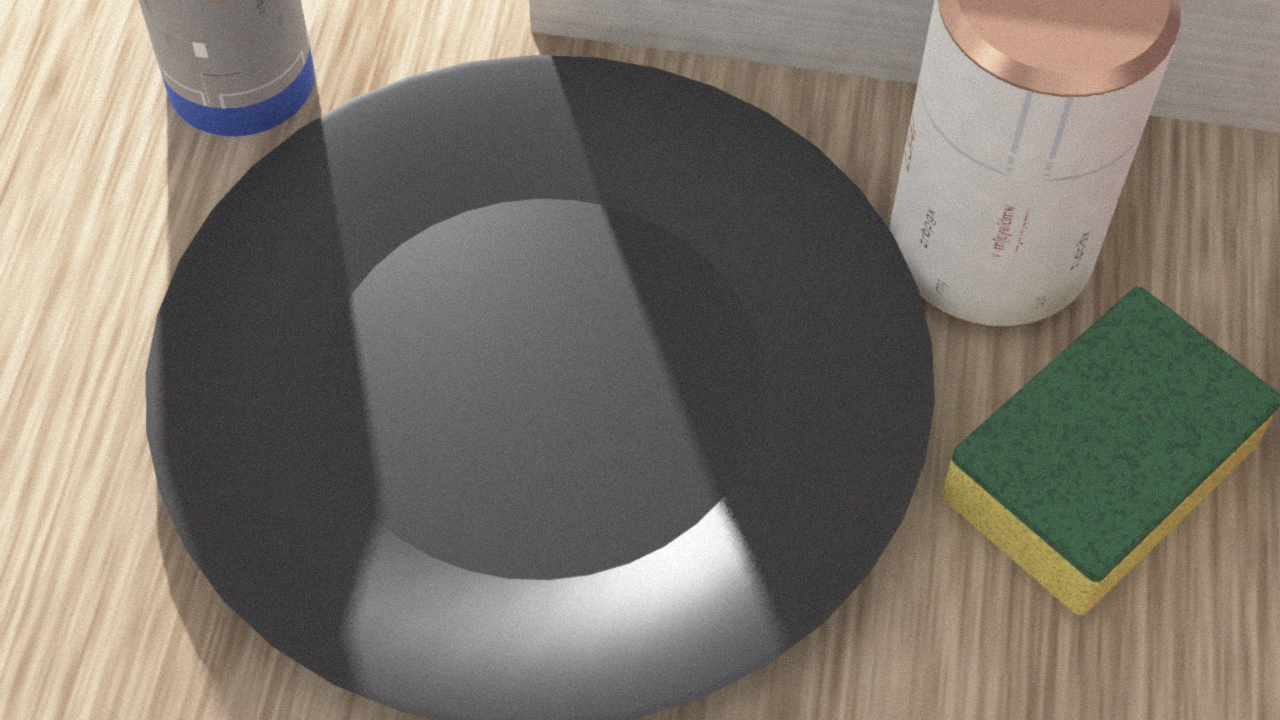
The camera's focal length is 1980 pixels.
<question>Work out how far the can at (1023, 148) is from the camera's viewpoint.
[1] 10.3 inches
[2] 21.4 inches
[3] 5.0 inches
[4] 44.5 inches</question>
<answer>2</answer>
<question>quick check: the spot at pixel (514, 66) or the sponge at (1108, 448) closer to cam?
[1] the sponge at (1108, 448)
[2] the spot at pixel (514, 66)</question>
<answer>1</answer>
<question>If you measured from the camera, would the spot at pixel (773, 555) or the spot at pixel (679, 43) be closer?
[1] the spot at pixel (679, 43)
[2] the spot at pixel (773, 555)</question>
<answer>2</answer>
<question>depth of the spot at pixel (1155, 236)
[1] 25.3 inches
[2] 38.5 inches
[3] 11.0 inches
[4] 16.7 inches</question>
<answer>1</answer>
<question>What is the depth value of the spot at pixel (306, 410)?
[1] 10.3 inches
[2] 23.6 inches
[3] 35.8 inches
[4] 15.6 inches</question>
<answer>2</answer>
